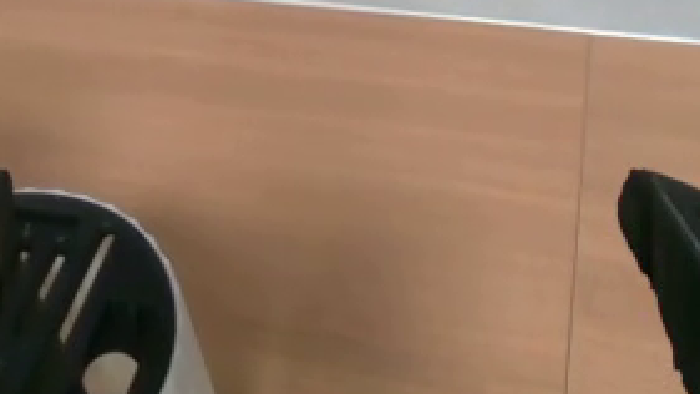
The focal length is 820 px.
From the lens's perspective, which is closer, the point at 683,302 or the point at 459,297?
the point at 683,302

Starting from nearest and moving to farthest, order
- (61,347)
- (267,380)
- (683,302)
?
(683,302) < (61,347) < (267,380)

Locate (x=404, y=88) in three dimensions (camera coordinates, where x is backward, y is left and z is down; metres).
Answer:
(-0.644, -0.040, -0.085)

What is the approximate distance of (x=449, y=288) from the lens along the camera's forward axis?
514 mm

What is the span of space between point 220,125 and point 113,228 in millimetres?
322

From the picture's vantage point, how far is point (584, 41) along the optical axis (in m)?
0.677

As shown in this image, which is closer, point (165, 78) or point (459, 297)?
point (459, 297)

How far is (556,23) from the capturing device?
681 millimetres

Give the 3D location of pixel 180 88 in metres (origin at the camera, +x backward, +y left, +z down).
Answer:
(-0.658, 0.140, -0.089)

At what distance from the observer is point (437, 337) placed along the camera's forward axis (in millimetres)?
489

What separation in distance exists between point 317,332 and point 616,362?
171mm

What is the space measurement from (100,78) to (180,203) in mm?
175

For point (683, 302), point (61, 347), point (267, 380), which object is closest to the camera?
point (683, 302)

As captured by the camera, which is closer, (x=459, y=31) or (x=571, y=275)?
(x=571, y=275)

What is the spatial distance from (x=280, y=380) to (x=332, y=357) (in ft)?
0.111

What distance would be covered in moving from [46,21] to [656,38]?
1.743 feet

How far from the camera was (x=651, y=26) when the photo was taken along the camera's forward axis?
0.667 meters

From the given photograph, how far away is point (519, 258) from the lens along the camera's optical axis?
20.80 inches

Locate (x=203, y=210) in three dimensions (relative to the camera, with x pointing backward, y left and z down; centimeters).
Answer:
(-56.4, 10.5, 1.0)

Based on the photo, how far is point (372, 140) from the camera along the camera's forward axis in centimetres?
60.6

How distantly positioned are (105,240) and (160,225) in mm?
250

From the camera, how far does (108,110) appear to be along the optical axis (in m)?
0.643

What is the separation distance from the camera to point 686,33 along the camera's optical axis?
66.5 cm
